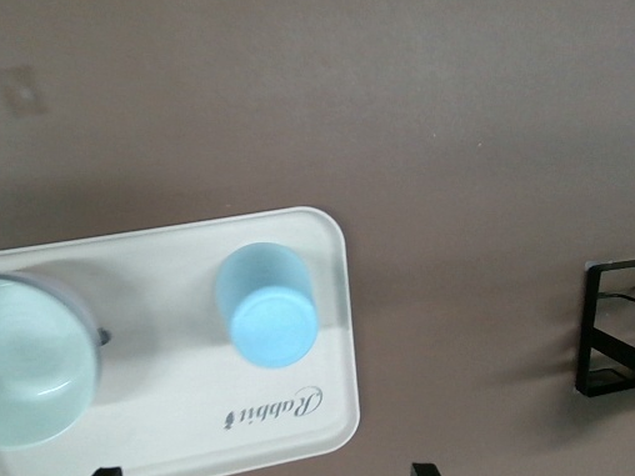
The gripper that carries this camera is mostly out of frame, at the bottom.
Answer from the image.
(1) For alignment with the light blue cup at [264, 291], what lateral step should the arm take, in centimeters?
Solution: Roughly 1.1 cm left for the light blue cup at [264, 291].
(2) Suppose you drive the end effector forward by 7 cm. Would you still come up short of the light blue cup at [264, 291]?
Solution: Yes
